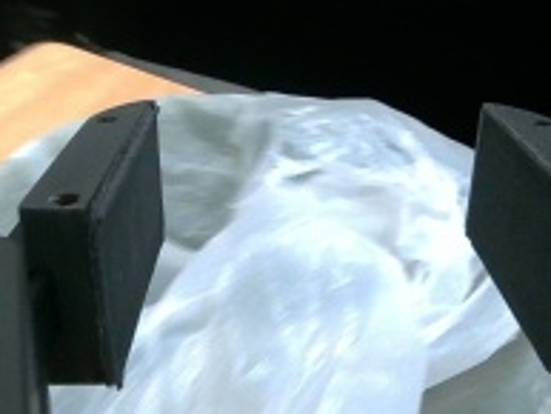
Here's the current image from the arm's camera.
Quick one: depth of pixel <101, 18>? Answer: Approximately 1.507 meters.
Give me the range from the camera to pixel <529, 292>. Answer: Approximately 0.096 meters.
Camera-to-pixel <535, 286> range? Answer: Approximately 0.095 meters.
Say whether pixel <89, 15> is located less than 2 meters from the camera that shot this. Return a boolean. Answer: True
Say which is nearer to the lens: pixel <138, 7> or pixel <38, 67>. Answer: Pixel <38, 67>.
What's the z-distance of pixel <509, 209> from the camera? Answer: Approximately 0.102 meters.
